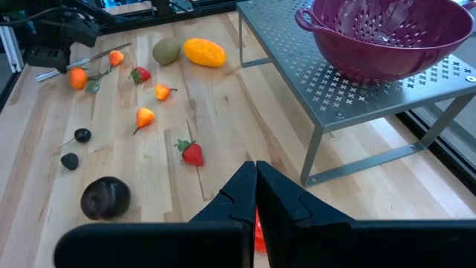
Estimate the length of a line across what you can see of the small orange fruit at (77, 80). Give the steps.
Real span ~ 4.6 cm
Endpoints: (77, 67), (77, 89)
Apparent span = 89 - 67 = 22 px
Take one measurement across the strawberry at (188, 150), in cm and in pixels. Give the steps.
Real span ~ 3.1 cm
Endpoints: (187, 162), (190, 142)
Apparent span = sqrt((190 - 187)**2 + (162 - 142)**2) = 20 px
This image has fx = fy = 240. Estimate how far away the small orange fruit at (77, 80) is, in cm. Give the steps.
Depth = focal length * real span / apparent span = 240 * 4.6 / 22 = 50.2 cm
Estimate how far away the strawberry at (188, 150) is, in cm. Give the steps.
Depth = focal length * real span / apparent span = 240 * 3.1 / 20 = 37.2 cm
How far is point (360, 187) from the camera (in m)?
0.346
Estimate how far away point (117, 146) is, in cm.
41.7
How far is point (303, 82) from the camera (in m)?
0.292
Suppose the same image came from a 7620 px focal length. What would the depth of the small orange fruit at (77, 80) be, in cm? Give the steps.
Depth = focal length * real span / apparent span = 7620 * 4.6 / 22 = 1593.3 cm
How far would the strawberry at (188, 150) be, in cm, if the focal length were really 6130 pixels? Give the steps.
Depth = focal length * real span / apparent span = 6130 * 3.1 / 20 = 950.1 cm
